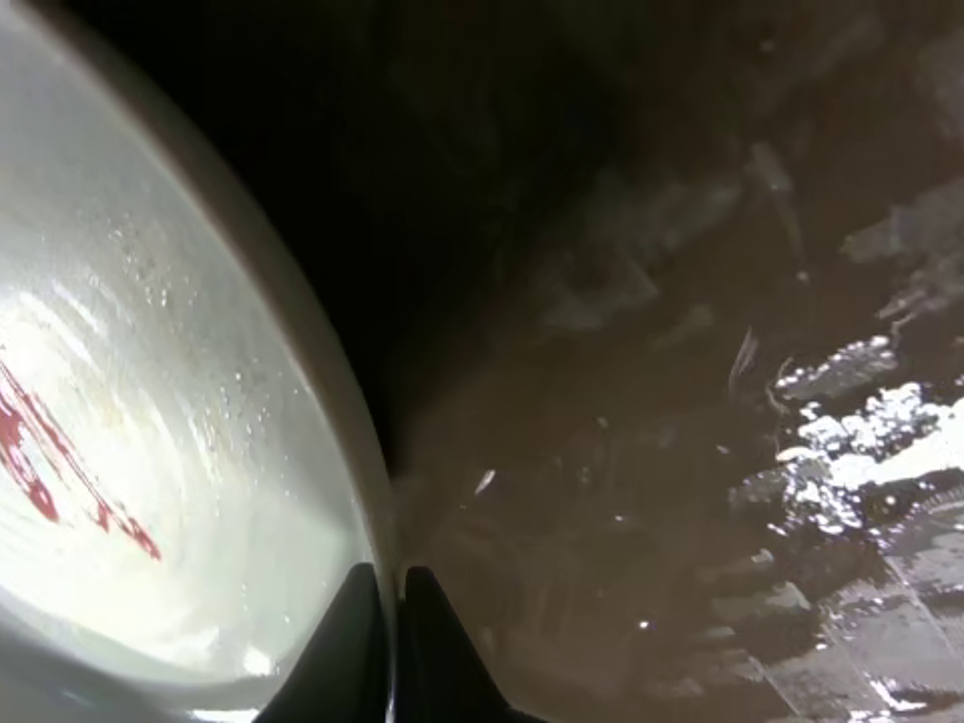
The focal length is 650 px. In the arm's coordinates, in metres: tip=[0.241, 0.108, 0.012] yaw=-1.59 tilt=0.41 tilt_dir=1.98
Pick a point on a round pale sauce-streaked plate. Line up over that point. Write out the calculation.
Round pale sauce-streaked plate: at (157, 302)
Spot straight below the gripper: (436, 498)
Offset right in the image ≈ -0.040 m
Offset up in the image ≈ 0.035 m
Image right, in the arm's axes = (cos(yaw), sin(yaw)) = (cos(-1.59), sin(-1.59)) = (-0.019, -1.000)
Image up, in the arm's axes = (-sin(yaw), cos(yaw)) = (1.000, -0.019)
Move = offset right × image right + offset up × image up = -0.040 × (-0.019, -1.000) + 0.035 × (1.000, -0.019) = (0.036, 0.039) m
Target = tip + move = (0.241, 0.108) + (0.036, 0.039) = (0.277, 0.147) m
Length of the move = √(0.036² + 0.039²) = 0.053 m
Already lined up (within 0.02 m)? 0.053 ≥ 0.02, so no
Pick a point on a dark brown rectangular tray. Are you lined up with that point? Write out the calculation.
Dark brown rectangular tray: at (758, 302)
Spot straight below the gripper: (436, 498)
Offset right in the image ≈ 0.037 m
Offset up in the image ≈ 0.046 m
Image right, in the arm's axes = (cos(yaw), sin(yaw)) = (cos(-1.59), sin(-1.59)) = (-0.019, -1.000)
Image up, in the arm's axes = (-sin(yaw), cos(yaw)) = (1.000, -0.019)
Move = offset right × image right + offset up × image up = 0.037 × (-0.019, -1.000) + 0.046 × (1.000, -0.019) = (0.045, -0.038) m
Target = tip + move = (0.241, 0.108) + (0.045, -0.038) = (0.286, 0.070) m
Length of the move = √(0.045² + (-0.038)²) = 0.059 m
Lined up (within 0.02 m)? 0.059 ≥ 0.02, so no
